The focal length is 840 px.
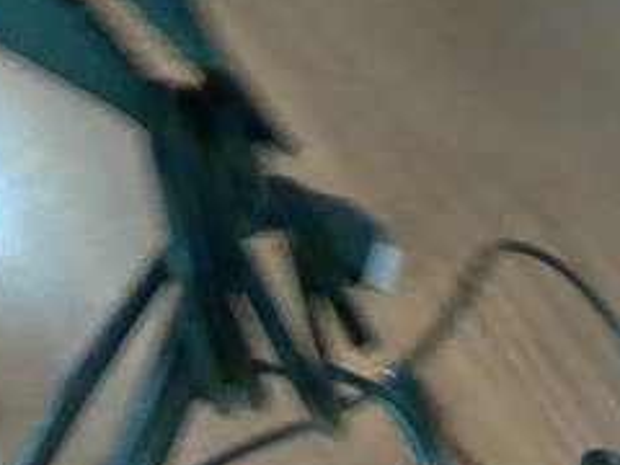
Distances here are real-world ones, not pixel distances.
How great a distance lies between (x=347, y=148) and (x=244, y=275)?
35.7 cm

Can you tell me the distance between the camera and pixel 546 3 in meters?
0.565

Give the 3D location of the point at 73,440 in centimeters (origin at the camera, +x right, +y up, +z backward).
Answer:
(-12.9, -11.3, -46.1)

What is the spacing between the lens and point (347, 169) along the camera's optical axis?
521 millimetres

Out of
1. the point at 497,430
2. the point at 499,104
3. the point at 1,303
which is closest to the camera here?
the point at 497,430

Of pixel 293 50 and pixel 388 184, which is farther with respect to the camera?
pixel 293 50

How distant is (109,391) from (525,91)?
0.314m

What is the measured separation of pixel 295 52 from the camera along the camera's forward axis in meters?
0.560

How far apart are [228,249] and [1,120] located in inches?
17.06

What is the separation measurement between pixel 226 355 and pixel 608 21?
18.39 inches

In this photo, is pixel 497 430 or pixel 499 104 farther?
pixel 499 104

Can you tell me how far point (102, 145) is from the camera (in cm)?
54.1

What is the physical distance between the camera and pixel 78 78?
167 millimetres

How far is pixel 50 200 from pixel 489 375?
286 mm

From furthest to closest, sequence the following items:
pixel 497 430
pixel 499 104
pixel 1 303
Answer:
pixel 499 104 > pixel 1 303 > pixel 497 430

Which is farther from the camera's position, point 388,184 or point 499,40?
point 499,40

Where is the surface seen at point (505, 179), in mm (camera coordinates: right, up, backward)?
(118, 33, -510)

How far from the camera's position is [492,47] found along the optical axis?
55.2cm

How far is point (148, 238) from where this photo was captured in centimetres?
51.0

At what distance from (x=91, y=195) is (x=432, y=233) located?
213 millimetres

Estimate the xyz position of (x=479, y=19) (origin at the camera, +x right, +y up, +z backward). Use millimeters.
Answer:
(114, 144, -563)

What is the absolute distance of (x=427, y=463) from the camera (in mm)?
445

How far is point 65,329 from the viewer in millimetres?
488
